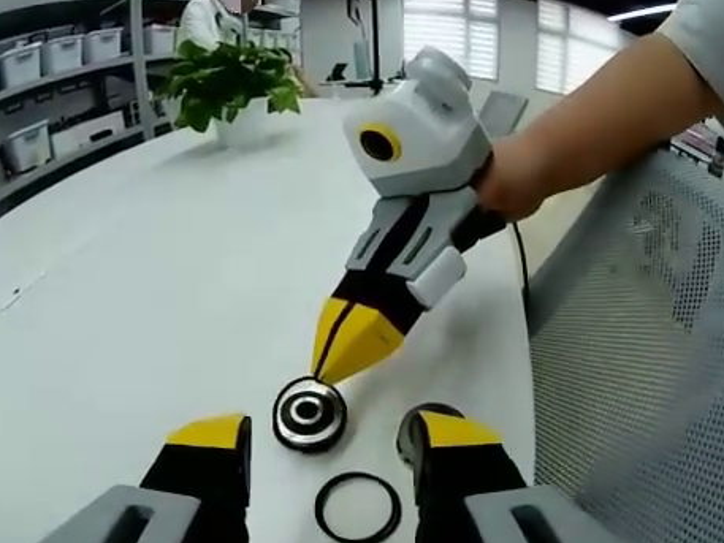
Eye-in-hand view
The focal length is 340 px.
For the point at <382, 420> versus the point at <352, 34>, closer to the camera is the point at <382, 420>.
The nearer to the camera, of the point at <156, 16> and the point at <287, 230>, is the point at <287, 230>.
The range from the camera to the point at <555, 32> is 3.5 m.
The 3D distance between the point at <301, 230> and the point at <382, 420> comes to 0.3 m.
The photo places the point at <301, 230> at a depth of 0.4 m.
